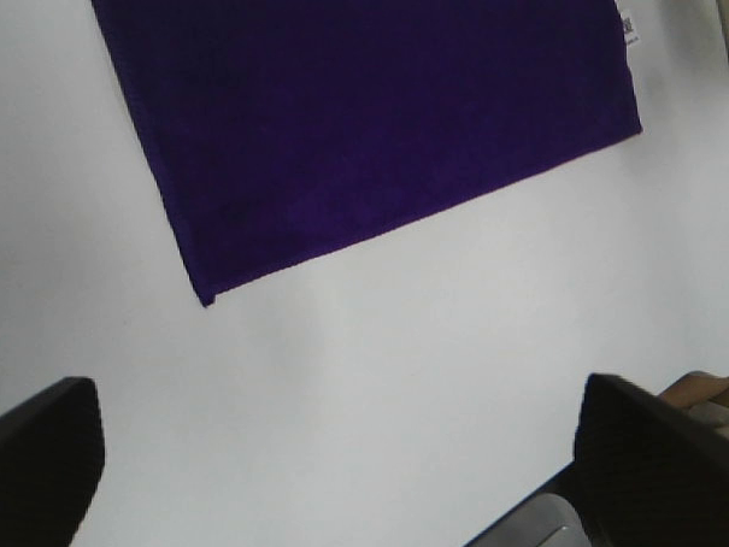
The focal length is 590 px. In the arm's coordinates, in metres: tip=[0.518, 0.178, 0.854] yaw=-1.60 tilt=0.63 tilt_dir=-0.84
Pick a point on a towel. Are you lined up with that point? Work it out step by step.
Towel: pixel (368, 122)
Spot straight below the gripper: (178, 356)
Error right in the image ~ 0.090 m
Error up in the image ~ 0.110 m
Image right, in the arm's axes = (cos(yaw), sin(yaw)) = (cos(-1.60), sin(-1.60)) = (-0.029, -1.000)
Image up, in the arm's axes = (-sin(yaw), cos(yaw)) = (1.000, -0.029)
Move = error right * image right + error up * image up = 0.090 * (-0.029, -1.000) + 0.110 * (1.000, -0.029) = (0.107, -0.093) m
Goal = tip + move = (0.518, 0.178) + (0.107, -0.093) = (0.625, 0.085) m
Length of the move = sqrt(0.107**2 + (-0.093)**2) = 0.142 m
Lined up (within 0.02 m)? 0.142 >= 0.02, so no
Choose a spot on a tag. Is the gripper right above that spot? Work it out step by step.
Tag: pixel (628, 28)
Spot straight below the gripper: (178, 356)
Error right in the image ~ 0.300 m
Error up in the image ~ 0.207 m
Image right, in the arm's axes = (cos(yaw), sin(yaw)) = (cos(-1.60), sin(-1.60)) = (-0.029, -1.000)
Image up, in the arm's axes = (-sin(yaw), cos(yaw)) = (1.000, -0.029)
Move = error right * image right + error up * image up = 0.300 * (-0.029, -1.000) + 0.207 * (1.000, -0.029) = (0.198, -0.306) m
Goal = tip + move = (0.518, 0.178) + (0.198, -0.306) = (0.716, -0.128) m
Length of the move = sqrt(0.198**2 + (-0.306)**2) = 0.364 m
Lined up (within 0.02 m)? 0.364 >= 0.02, so no
